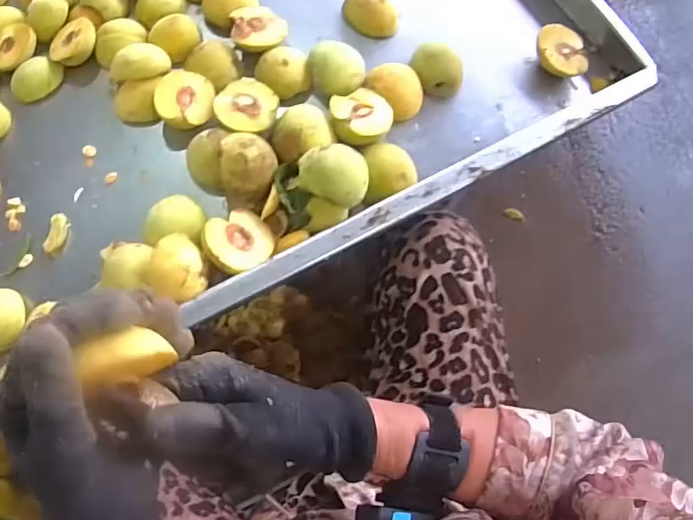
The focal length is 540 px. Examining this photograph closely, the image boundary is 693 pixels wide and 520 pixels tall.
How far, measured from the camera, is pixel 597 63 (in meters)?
0.65

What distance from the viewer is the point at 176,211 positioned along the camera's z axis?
480 mm

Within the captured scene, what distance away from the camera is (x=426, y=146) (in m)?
0.55

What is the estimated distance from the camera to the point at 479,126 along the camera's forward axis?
56.8cm

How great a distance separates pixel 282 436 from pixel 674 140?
4.143 ft

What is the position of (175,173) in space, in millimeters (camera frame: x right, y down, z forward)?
(-165, -88, 514)

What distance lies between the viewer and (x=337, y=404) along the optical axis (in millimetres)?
298

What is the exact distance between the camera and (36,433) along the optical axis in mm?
214

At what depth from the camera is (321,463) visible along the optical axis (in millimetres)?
289

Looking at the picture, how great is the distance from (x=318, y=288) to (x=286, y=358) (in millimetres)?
118

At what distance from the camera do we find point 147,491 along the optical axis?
25.6cm

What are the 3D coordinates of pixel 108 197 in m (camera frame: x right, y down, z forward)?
(-0.233, -0.066, 0.500)

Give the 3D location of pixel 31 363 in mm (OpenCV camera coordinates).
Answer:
(-137, 45, 207)

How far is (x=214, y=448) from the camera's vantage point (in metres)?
0.26

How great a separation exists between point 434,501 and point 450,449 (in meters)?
0.04
